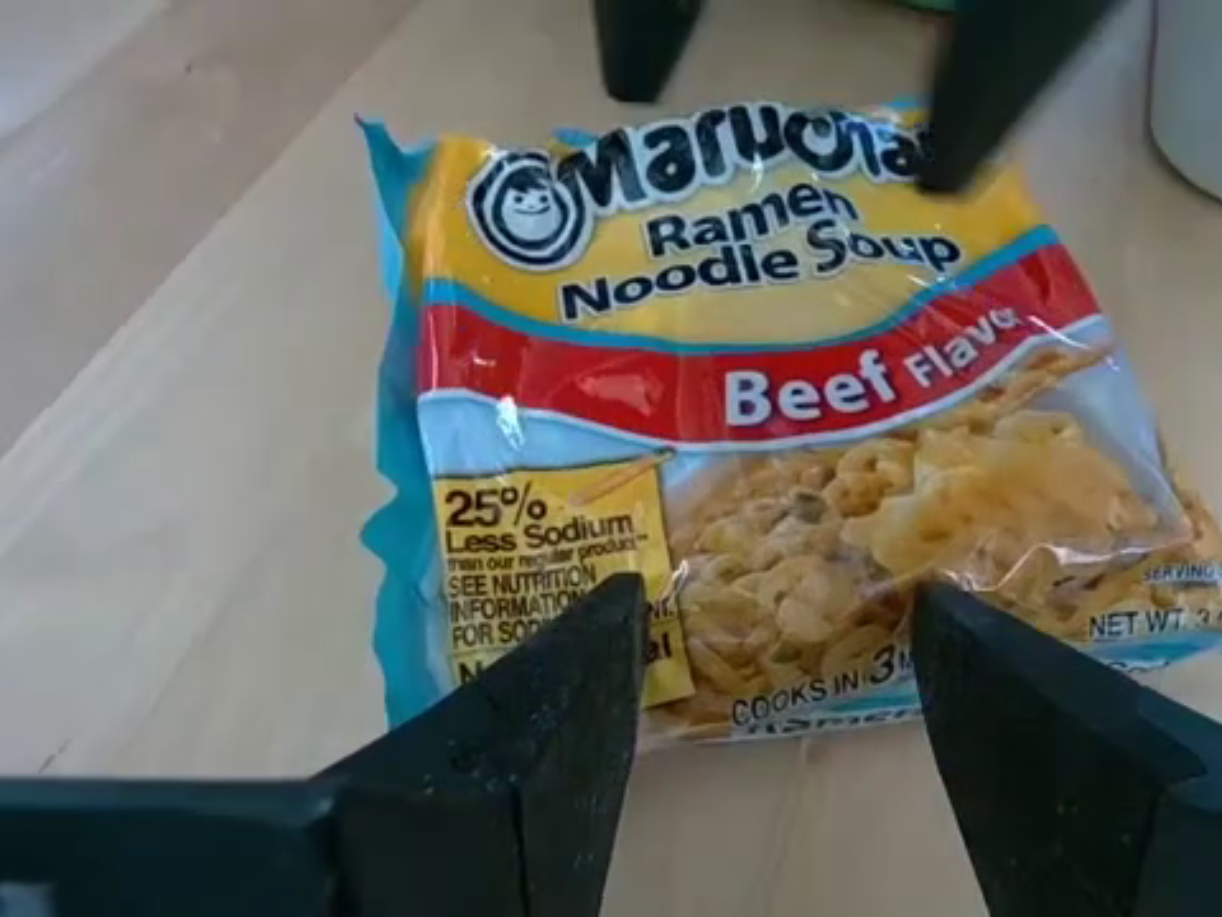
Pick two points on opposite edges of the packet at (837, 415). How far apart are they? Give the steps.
Actual size ≈ 11.6 cm
Opposite edges: (377, 443), (1142, 398)
Apparent size = √((1142 − 377)² + (443 − 398)²) = 766 px
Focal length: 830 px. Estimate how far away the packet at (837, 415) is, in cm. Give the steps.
Distance = focal length × actual size / apparent size = 830 × 11.6 / 766 = 12.6 cm
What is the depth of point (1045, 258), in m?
0.132
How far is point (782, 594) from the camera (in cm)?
11.0
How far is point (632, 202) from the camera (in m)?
0.136
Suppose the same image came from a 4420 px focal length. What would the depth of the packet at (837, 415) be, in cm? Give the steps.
Distance = focal length × actual size / apparent size = 4420 × 11.6 / 766 = 66.9 cm
